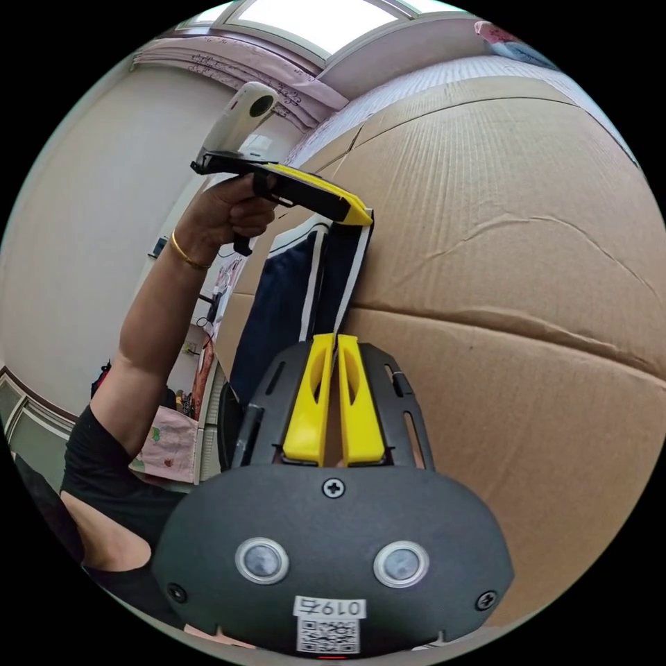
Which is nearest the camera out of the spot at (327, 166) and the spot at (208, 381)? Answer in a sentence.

Between the spot at (327, 166) and the spot at (208, 381), the one that comes first in depth is the spot at (327, 166).

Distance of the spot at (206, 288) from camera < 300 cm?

yes

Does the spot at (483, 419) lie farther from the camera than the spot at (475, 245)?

no

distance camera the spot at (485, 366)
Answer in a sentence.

Relative to the camera, the spot at (485, 366) sits at a depth of 16.2 cm.

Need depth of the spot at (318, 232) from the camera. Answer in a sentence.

In this image, the depth of the spot at (318, 232) is roughly 34.8 cm.

